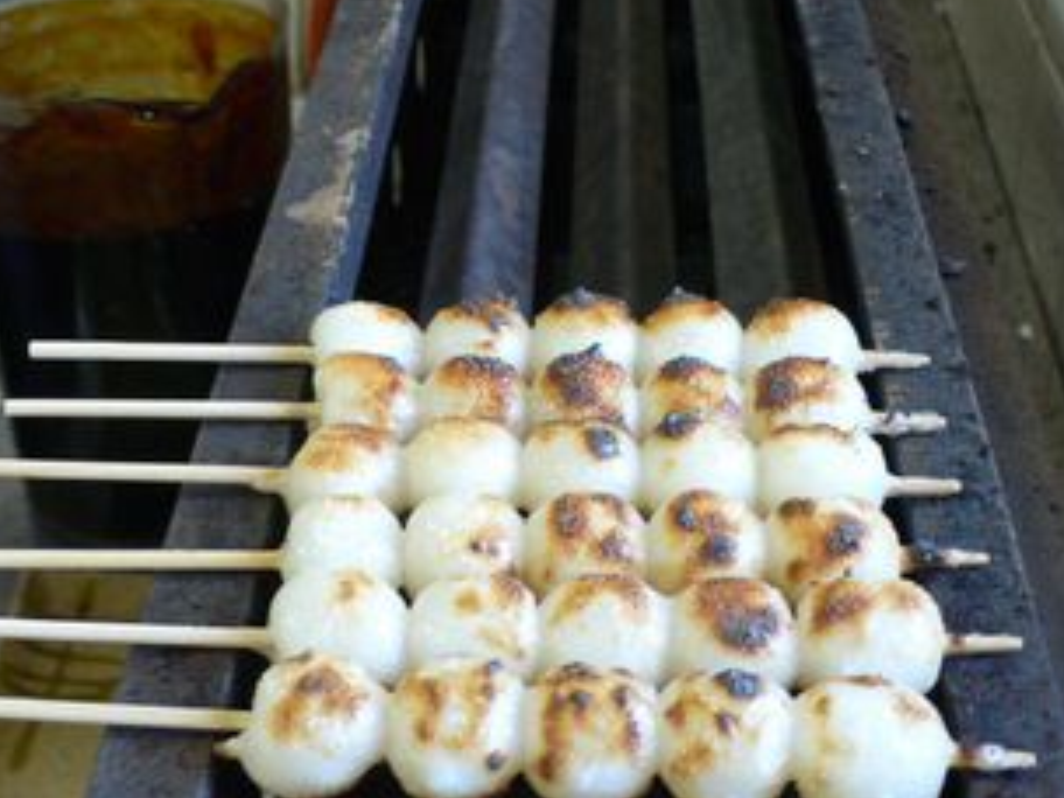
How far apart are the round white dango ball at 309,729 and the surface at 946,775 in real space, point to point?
Approx. 11.7 cm.
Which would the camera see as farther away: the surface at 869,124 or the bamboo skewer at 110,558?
The surface at 869,124.
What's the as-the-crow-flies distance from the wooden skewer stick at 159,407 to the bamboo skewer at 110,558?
Approx. 3.8 cm.
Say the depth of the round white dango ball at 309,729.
Approx. 47.9 cm.
